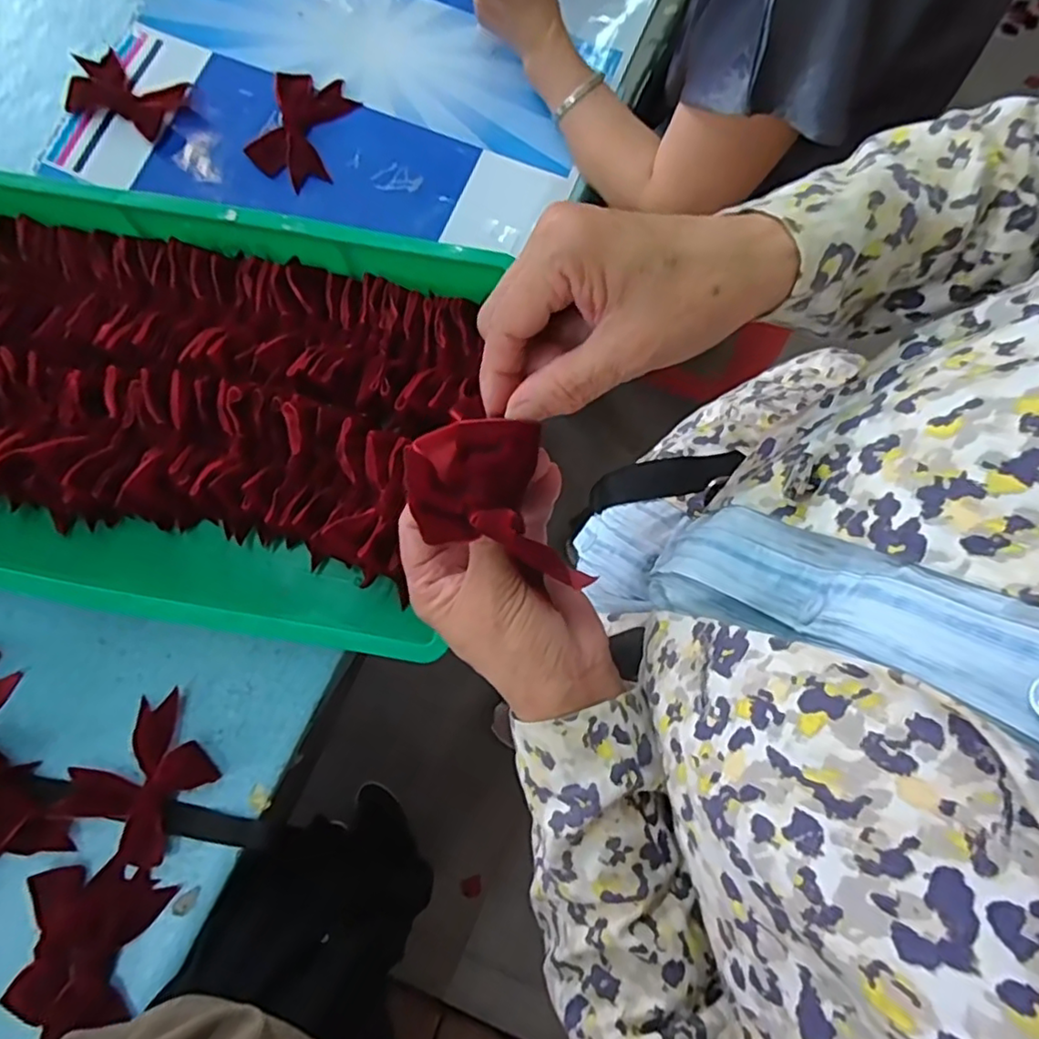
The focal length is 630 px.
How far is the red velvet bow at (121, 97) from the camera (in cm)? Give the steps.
Edge pixels: (74, 56), (188, 98)
True size ≈ 13.4 cm
Size in the image = √((188 − 74)² + (98 − 56)²) = 121 px
Depth = focal length × true size / size in the image = 630 × 13.4 / 121 = 69.8 cm
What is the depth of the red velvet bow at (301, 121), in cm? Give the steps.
Edge pixels: (341, 81), (294, 191)
True size ≈ 13.1 cm
Size in the image = √((341 − 294)² + (191 − 81)²) = 120 px
Depth = focal length × true size / size in the image = 630 × 13.1 / 120 = 68.8 cm
